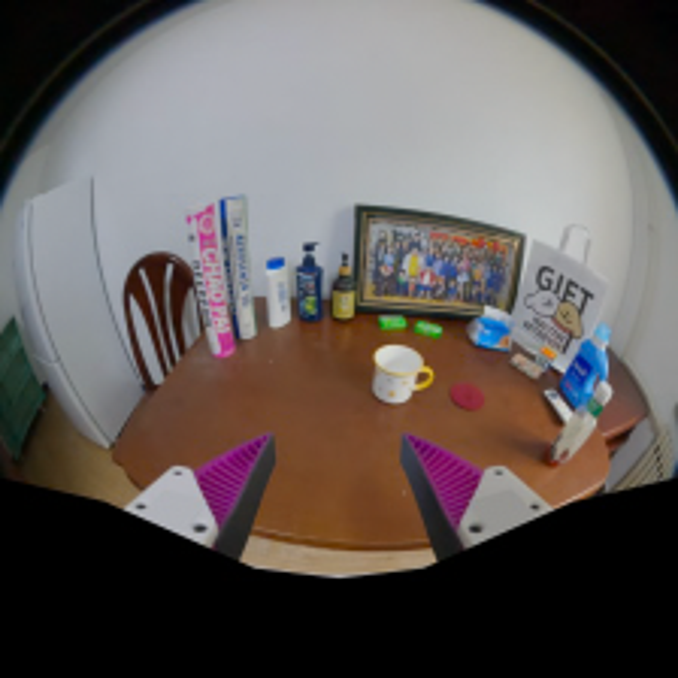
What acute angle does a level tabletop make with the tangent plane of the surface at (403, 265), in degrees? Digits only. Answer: 78
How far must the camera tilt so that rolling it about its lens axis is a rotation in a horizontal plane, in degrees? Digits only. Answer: 56
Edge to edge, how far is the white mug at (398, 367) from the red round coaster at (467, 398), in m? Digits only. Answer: 0.08
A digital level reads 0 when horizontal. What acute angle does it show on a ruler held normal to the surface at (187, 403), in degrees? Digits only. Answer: 90
